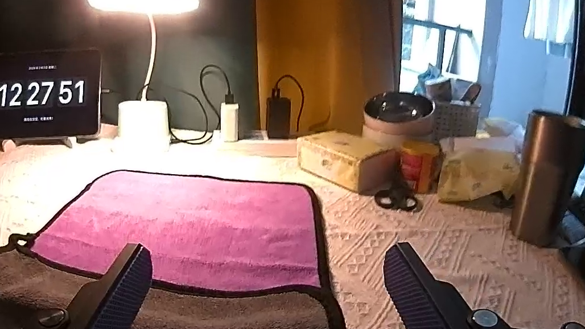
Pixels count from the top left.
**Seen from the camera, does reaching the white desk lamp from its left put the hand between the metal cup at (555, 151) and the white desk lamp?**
no

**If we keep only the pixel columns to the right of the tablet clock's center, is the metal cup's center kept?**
yes

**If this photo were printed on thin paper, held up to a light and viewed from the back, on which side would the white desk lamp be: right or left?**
right

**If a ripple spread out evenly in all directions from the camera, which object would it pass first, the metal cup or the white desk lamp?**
the metal cup

